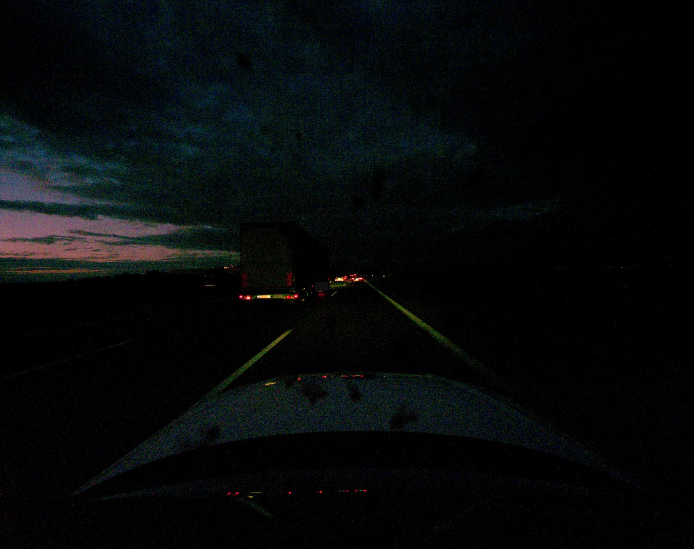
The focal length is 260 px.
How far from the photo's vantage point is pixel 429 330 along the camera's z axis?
6849 mm

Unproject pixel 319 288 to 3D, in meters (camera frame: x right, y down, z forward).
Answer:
(-2.65, 1.28, 21.20)

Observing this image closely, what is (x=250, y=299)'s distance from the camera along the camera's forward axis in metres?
10.6

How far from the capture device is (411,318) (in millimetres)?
8754

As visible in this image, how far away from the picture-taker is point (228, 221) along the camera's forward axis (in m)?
10.4

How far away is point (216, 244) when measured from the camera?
1040 cm

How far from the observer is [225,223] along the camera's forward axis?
414 inches

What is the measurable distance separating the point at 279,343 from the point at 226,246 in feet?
20.7

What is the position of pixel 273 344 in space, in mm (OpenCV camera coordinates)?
(-1734, 1557, 5771)

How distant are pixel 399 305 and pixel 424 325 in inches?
197

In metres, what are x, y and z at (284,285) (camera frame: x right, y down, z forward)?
(-2.73, 0.49, 10.48)

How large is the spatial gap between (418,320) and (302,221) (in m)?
5.82

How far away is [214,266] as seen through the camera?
10.4m

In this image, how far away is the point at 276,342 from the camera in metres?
5.88

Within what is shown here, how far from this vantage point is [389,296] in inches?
706
